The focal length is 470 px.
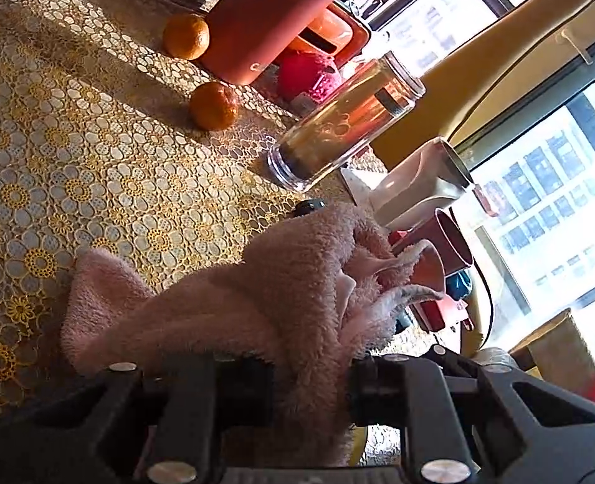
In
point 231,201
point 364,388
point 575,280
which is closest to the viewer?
point 364,388

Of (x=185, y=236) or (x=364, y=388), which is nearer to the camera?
(x=364, y=388)

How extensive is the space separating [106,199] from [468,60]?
0.955 m

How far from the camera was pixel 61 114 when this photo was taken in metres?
0.306

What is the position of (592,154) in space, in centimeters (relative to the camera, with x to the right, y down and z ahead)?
(173.3, -49.7, 231.2)

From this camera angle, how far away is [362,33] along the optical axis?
66.6 centimetres

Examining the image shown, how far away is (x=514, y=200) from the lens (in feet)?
8.586

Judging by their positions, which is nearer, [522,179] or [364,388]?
[364,388]

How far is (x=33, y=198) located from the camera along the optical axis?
253mm

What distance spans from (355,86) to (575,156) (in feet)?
8.303

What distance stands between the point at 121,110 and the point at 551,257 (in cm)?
279.4

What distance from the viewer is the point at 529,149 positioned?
8.255 ft

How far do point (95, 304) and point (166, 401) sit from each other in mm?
151

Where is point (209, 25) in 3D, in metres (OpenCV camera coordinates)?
(-0.104, -0.249, 0.493)

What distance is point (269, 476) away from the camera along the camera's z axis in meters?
0.062

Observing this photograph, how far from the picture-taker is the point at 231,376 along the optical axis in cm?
9.9

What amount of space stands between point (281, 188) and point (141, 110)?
0.565ft

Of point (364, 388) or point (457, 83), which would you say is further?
point (457, 83)

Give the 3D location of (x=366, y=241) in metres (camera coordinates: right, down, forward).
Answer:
(0.023, 0.000, 0.157)

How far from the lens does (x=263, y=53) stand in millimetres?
510

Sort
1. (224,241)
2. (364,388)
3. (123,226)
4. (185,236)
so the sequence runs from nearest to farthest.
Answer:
(364,388)
(123,226)
(185,236)
(224,241)

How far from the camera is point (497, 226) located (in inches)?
105.92

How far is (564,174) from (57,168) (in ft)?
9.168
